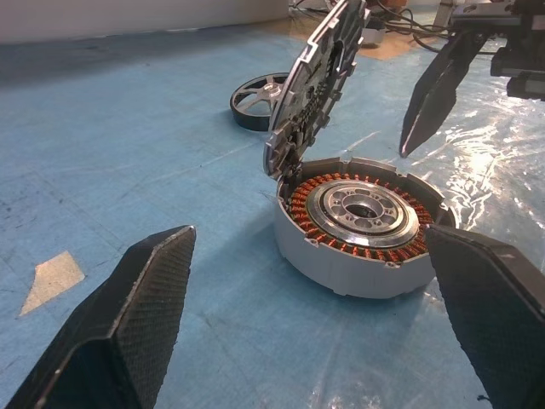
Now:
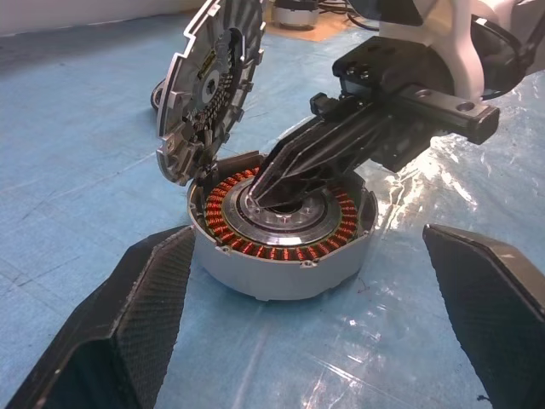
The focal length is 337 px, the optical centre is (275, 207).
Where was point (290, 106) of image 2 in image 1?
[359, 120]
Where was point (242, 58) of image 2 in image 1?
[337, 69]
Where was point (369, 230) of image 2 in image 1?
hidden
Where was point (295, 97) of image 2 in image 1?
[362, 112]
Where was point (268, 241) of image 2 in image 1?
[350, 240]
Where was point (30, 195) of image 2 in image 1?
[126, 178]
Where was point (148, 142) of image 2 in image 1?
[226, 141]
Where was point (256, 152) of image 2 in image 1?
[336, 158]
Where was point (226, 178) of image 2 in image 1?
[308, 179]
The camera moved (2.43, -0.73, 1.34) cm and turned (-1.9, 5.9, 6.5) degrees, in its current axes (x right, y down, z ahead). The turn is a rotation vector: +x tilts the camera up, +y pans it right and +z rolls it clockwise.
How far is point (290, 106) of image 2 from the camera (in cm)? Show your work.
Match in image 1: (359, 120)
Lens distortion: small
Without the rotation = (359, 120) rotated by (1.9, -5.9, -6.5) degrees = (313, 103)
Disparity in x = 313 - 290 = 23 px
Pixels from centre = 313 - 275 = 38 px
Depth = (focal length * move right - pixels from centre * move ahead) / disparity = (337 * 2.43 - 38 * 1.34) / 23 = (818.91 - 50.92) / 23 = 767.99 / 23 = 33.4 cm
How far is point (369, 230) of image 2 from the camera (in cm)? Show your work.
Match in image 1: hidden, so can't triangulate
Depth: about 15.3 cm
